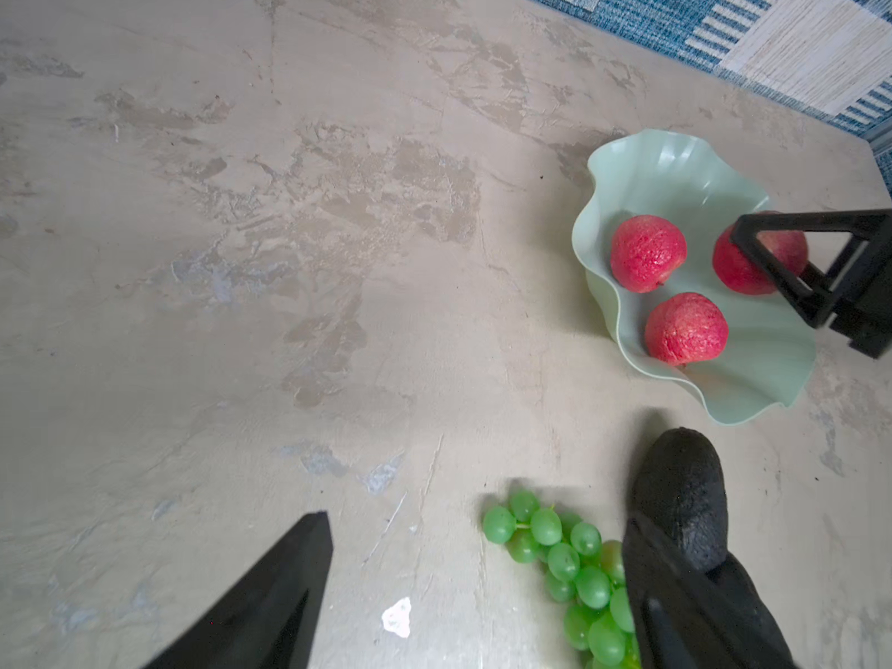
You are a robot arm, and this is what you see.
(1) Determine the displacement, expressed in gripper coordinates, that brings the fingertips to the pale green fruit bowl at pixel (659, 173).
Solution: The gripper should go 169 mm right, 51 mm up and 290 mm forward.
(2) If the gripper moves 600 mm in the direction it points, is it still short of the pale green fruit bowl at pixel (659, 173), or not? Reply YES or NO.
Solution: NO
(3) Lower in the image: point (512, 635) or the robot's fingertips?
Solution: In the image, point (512, 635) appears lower than the robot's fingertips.
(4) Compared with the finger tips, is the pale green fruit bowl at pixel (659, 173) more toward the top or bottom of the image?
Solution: The pale green fruit bowl at pixel (659, 173) is closer to the top edge than the finger tips.
